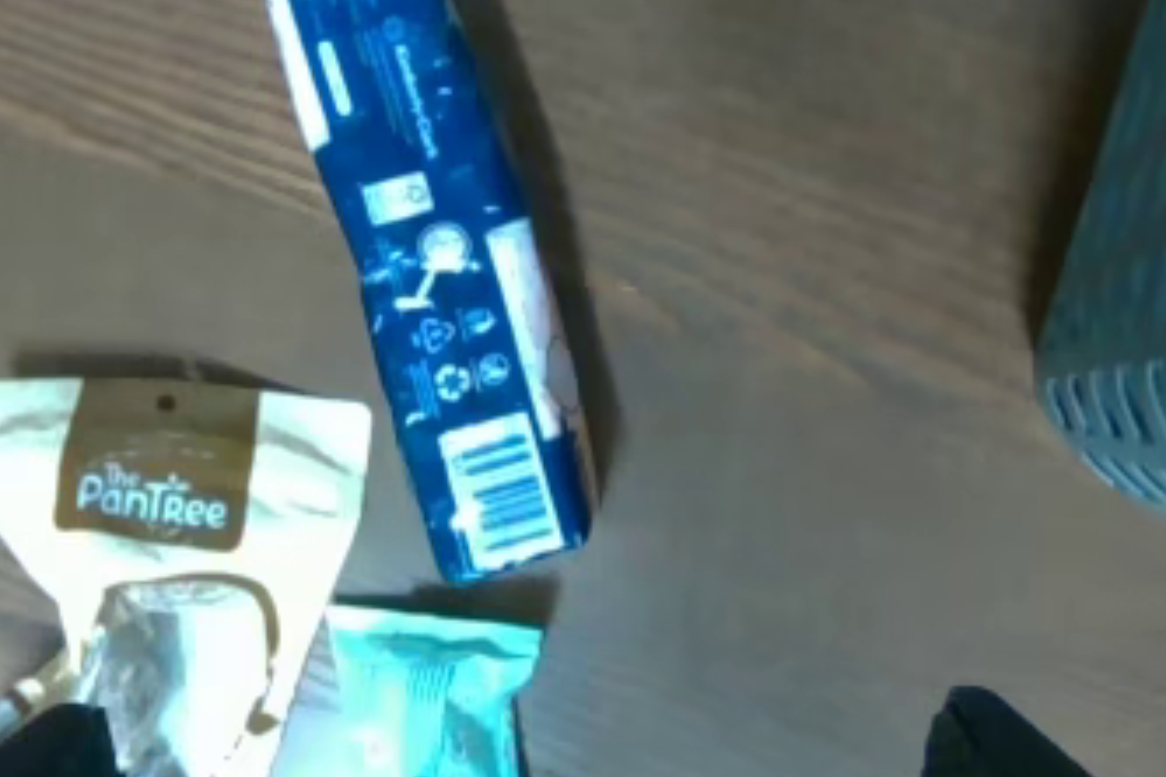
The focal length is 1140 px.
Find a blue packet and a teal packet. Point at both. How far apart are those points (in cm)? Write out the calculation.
Blue packet: at (386, 85), depth ≈ 39.0 cm
Teal packet: at (432, 673), depth ≈ 40.5 cm
Offset across the image ≈ 20.6 cm
Depth offset = 40.5 - 39.0 = 1.5 cm
Straight-line distance = sqrt(offset across the image^2 + depth offset^2) = sqrt(20.6^2 + 1.5^2) = 20.7 cm
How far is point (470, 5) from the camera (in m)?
0.460
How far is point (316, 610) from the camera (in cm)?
44.6
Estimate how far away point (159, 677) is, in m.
0.433
